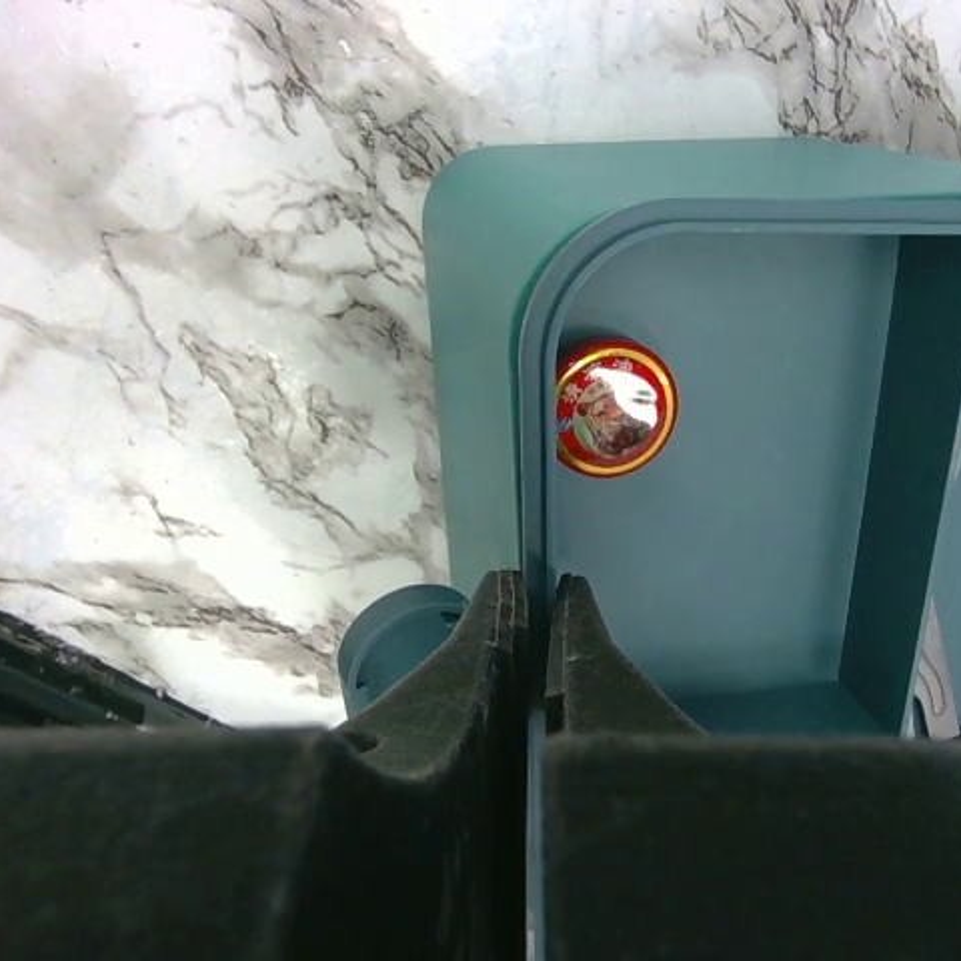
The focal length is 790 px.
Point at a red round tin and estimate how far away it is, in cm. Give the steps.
Position in the image: (615, 389)
Edges: (617, 339), (617, 475)
Apparent span = 475 - 339 = 136 px
True span ~ 2.8 cm
Distance from the camera = focal length * true span / apparent span = 790 * 2.8 / 136 = 16.3 cm
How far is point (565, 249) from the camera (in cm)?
11.2
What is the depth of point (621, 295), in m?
0.158
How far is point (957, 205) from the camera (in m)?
0.120
